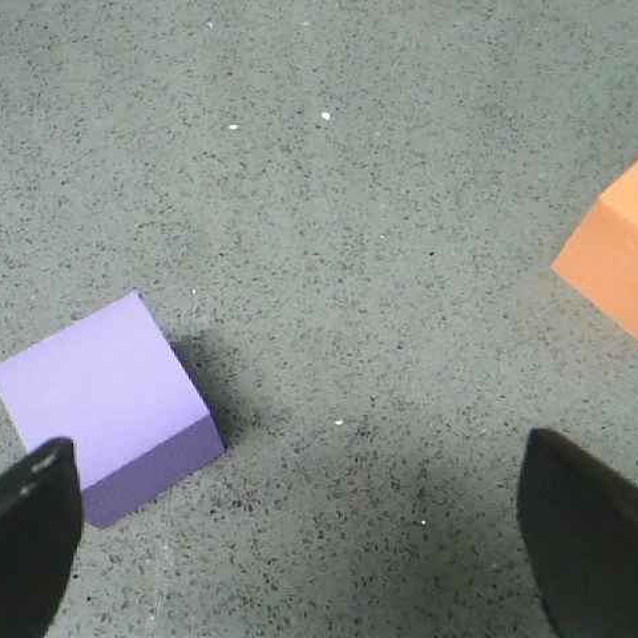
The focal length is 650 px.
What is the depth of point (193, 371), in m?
0.308
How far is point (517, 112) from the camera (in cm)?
38.0
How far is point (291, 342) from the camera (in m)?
0.315
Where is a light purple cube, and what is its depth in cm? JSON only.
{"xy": [105, 384], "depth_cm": 24.3}
